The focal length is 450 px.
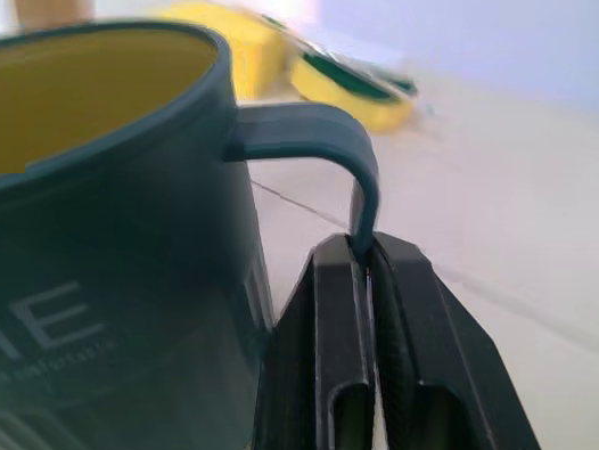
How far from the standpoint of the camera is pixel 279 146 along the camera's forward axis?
0.079 m

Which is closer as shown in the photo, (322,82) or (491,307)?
(491,307)

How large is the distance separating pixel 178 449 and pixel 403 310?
0.222 feet

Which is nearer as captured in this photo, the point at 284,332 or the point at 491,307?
the point at 284,332

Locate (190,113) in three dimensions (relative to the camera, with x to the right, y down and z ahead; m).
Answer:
(-0.017, -0.017, 0.070)

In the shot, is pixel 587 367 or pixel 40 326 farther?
pixel 587 367

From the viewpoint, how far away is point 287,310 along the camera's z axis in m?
0.072

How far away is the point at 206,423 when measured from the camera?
101 mm

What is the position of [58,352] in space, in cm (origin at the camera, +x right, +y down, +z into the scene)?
(-3.9, 2.0, 7.2)

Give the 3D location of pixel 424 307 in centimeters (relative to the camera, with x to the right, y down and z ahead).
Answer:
(1.8, 1.2, 6.6)

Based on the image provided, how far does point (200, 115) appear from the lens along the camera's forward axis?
7.2cm

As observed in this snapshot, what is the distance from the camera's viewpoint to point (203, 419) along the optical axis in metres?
0.100

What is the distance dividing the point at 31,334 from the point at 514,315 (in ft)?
0.670

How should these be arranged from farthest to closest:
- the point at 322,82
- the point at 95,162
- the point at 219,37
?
the point at 322,82 > the point at 219,37 > the point at 95,162

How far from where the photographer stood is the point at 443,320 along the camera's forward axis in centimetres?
6.4

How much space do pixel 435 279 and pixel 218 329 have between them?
45mm

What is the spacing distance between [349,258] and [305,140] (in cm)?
2.3

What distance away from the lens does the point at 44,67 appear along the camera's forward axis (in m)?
0.106

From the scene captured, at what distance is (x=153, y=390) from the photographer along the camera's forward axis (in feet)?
0.296

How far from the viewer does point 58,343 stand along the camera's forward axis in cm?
7.1

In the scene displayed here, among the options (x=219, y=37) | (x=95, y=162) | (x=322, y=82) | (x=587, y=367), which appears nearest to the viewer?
(x=95, y=162)

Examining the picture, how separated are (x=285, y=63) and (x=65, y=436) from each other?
354 millimetres
